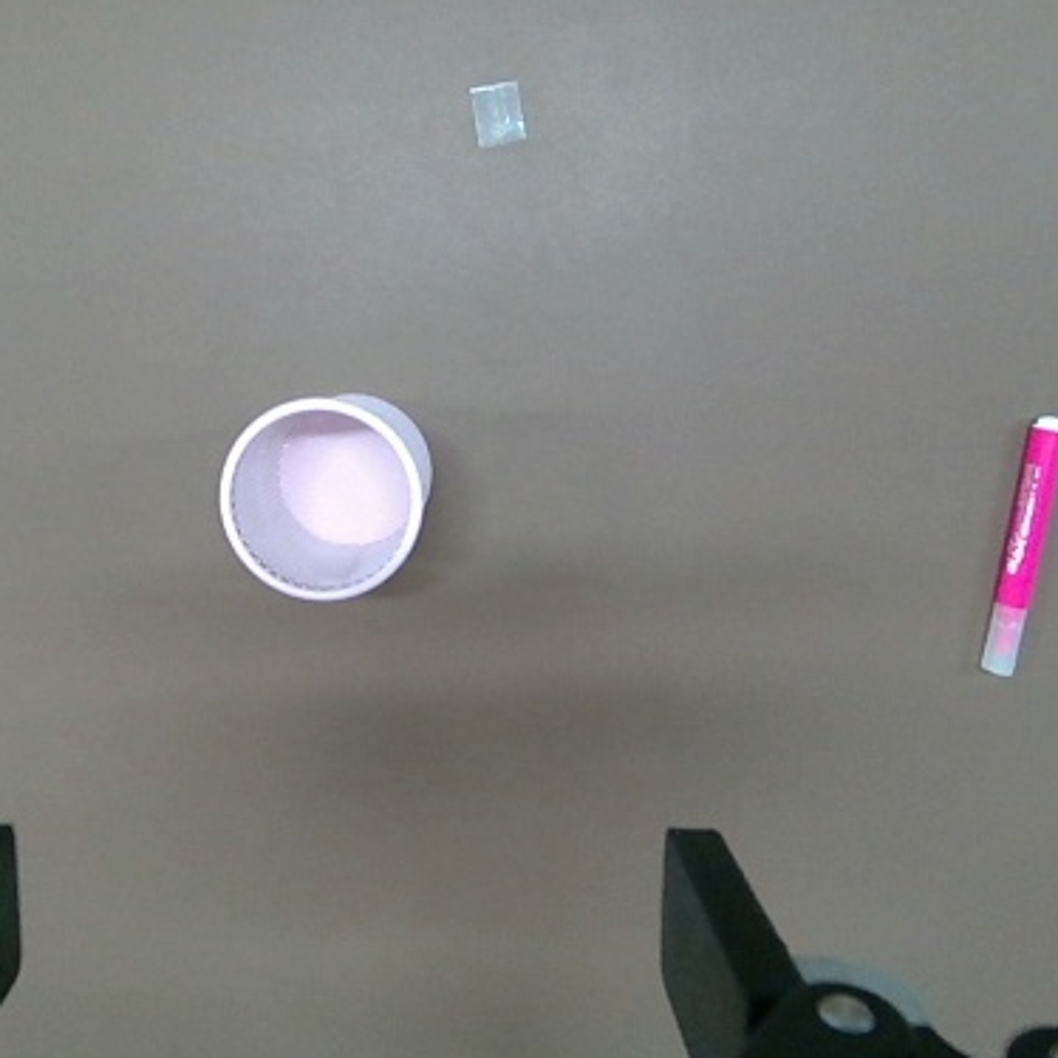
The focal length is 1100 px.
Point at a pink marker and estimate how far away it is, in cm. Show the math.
Pixel: (1042, 462)
Edge pixels: (998, 675), (1051, 417)
Apparent size = √((1051 − 998)² + (675 − 417)²) = 263 px
Physical size ≈ 13.4 cm
Distance from the camera = focal length × physical size / apparent size = 1100 × 13.4 / 263 = 56.0 cm
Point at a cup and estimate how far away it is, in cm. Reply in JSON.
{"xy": [326, 476], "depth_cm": 57.0}
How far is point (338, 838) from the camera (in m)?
0.597
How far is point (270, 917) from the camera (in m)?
0.606
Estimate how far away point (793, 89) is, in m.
0.533
